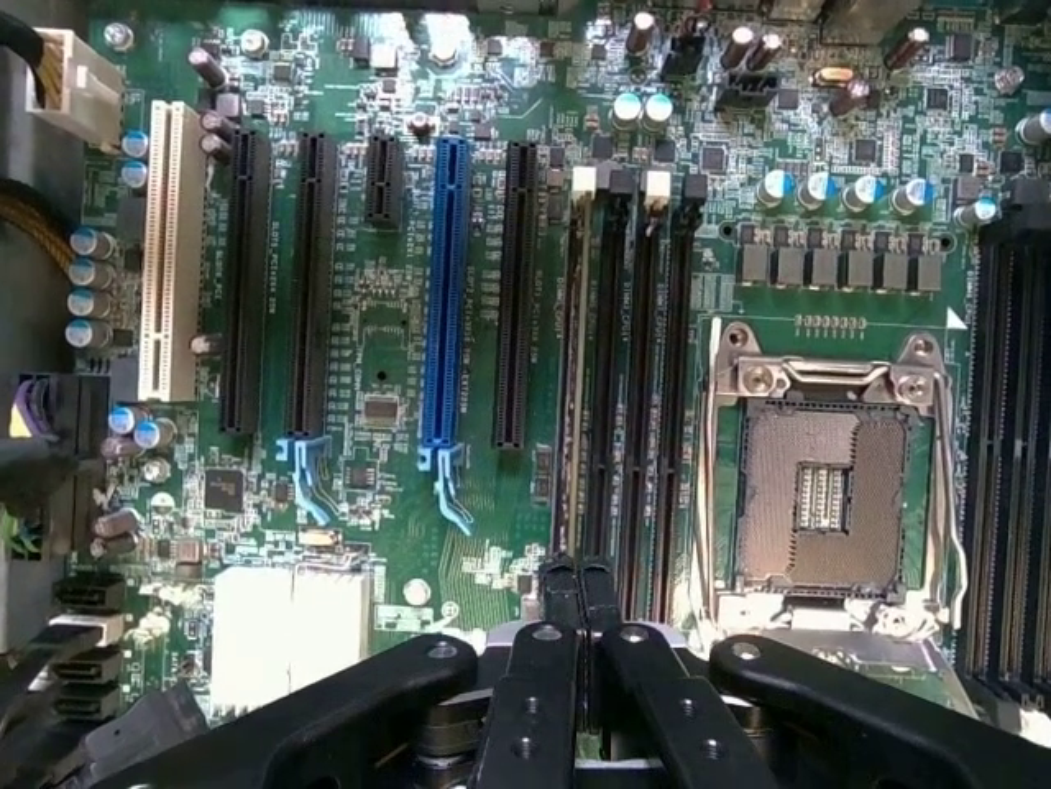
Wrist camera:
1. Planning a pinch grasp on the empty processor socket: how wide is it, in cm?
Around 4.8 centimeters.
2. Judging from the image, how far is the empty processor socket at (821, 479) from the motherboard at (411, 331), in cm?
Around 13.2 centimeters.
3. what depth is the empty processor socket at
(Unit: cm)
Around 19.4 centimeters.
